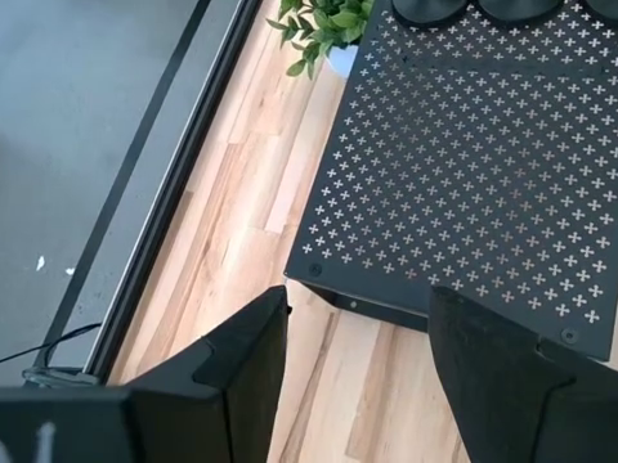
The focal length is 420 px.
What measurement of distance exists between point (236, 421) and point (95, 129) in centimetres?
211.2

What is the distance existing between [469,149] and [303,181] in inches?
8.94

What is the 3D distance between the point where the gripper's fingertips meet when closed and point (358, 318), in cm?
32.0

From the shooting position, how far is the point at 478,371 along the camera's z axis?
3.06 inches

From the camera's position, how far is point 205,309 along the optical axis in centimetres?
47.8

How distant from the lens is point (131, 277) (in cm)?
50.1

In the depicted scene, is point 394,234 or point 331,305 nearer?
point 394,234

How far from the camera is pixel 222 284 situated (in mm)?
482

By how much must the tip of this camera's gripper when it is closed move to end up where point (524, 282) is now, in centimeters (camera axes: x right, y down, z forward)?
(12.3, 1.2, 14.9)

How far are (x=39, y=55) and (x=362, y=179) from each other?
8.269ft

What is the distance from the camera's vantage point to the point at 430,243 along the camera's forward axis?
0.939 ft

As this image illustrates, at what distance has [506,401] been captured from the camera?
0.069 m

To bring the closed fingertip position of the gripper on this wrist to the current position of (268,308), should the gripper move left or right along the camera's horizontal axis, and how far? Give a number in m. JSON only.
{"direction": "left", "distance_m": 0.022}

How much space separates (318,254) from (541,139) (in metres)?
0.178

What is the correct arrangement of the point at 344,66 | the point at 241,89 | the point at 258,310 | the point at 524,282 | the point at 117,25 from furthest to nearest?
the point at 117,25 → the point at 241,89 → the point at 344,66 → the point at 524,282 → the point at 258,310

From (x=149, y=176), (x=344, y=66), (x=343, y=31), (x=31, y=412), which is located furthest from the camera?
(x=149, y=176)

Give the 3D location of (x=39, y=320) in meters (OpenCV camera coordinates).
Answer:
(-1.042, 0.346, 1.627)

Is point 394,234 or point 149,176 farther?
point 149,176

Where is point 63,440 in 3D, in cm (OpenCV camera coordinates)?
(-2.1, 1.8, 3.6)

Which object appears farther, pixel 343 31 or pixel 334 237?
pixel 343 31

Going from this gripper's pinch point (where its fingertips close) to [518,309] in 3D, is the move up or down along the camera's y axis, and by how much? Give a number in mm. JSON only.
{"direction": "down", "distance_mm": 28}

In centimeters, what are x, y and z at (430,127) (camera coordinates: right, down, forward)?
(9.3, -7.9, 31.7)

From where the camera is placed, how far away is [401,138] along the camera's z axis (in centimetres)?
32.1

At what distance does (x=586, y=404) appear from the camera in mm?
51

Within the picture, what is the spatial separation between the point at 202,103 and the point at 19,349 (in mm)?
1552

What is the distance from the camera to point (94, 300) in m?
1.583
